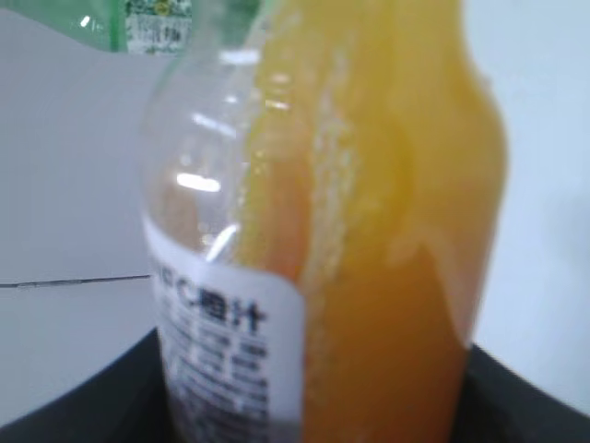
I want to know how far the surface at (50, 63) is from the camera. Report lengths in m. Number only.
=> 0.345
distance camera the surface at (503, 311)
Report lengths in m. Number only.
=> 0.195
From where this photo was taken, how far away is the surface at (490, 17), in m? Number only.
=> 0.202
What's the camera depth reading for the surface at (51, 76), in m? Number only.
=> 0.346
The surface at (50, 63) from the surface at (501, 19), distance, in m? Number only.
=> 0.312
